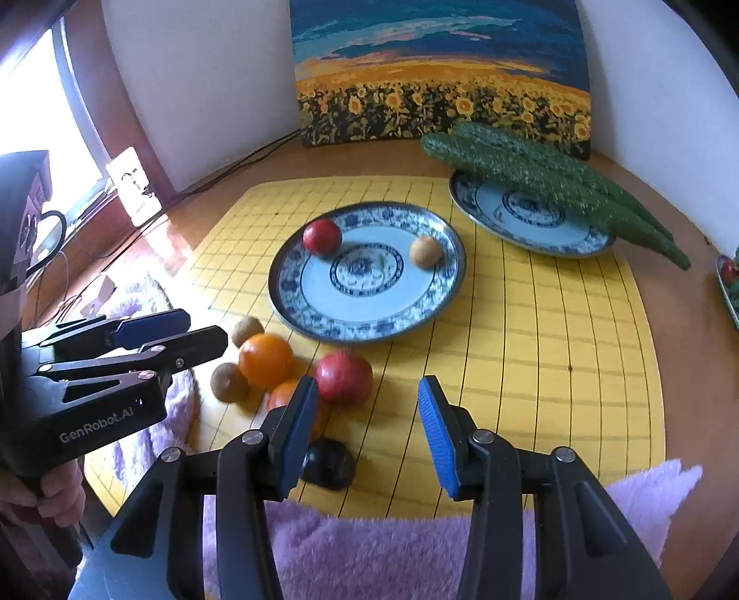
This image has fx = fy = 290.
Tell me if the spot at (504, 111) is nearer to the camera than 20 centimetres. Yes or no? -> No
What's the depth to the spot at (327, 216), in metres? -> In camera coordinates, the spot at (327, 216) has a depth of 0.249 metres.
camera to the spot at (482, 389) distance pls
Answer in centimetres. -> The z-distance from the camera to the spot at (482, 389) is 15.0 centimetres.
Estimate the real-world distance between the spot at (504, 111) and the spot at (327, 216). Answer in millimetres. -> The direct distance between the spot at (504, 111) and the spot at (327, 216) works out to 332 millimetres.
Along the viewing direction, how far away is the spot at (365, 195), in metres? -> The spot at (365, 195) is at a depth of 0.289 metres.
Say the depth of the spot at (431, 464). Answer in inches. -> Seen from the camera, the spot at (431, 464) lies at a depth of 5.1 inches.
